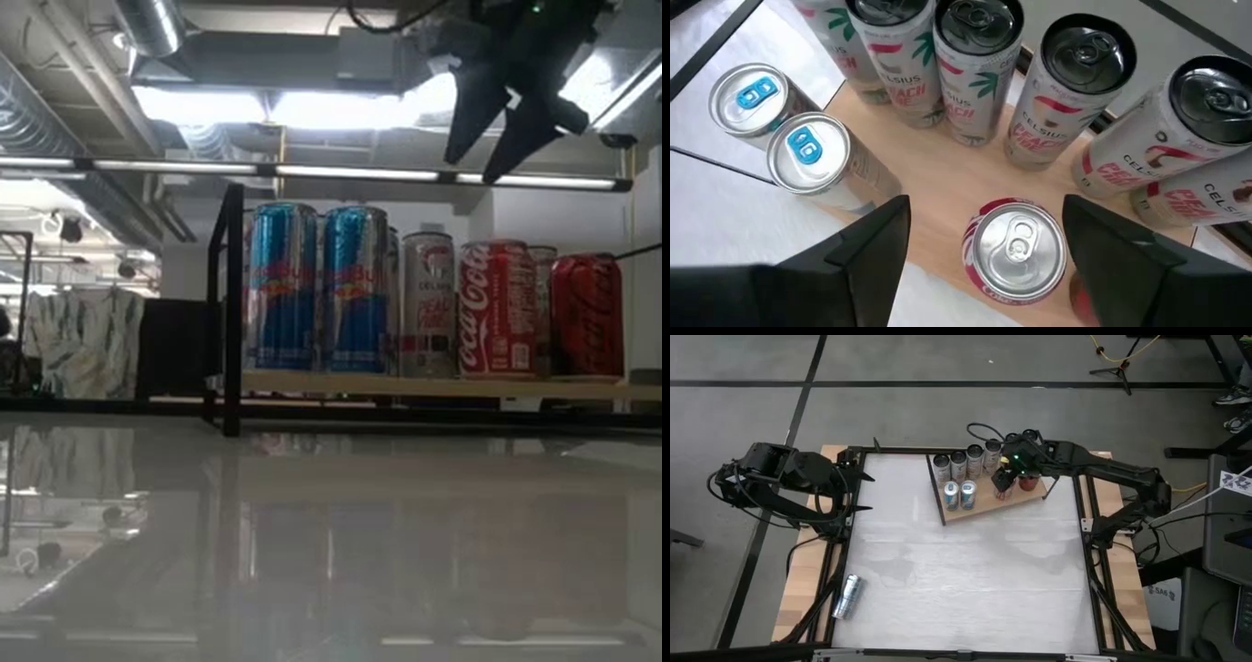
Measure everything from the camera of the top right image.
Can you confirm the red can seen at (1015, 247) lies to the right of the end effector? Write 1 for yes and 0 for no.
1
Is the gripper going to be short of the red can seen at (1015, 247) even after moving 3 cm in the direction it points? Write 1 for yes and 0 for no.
1
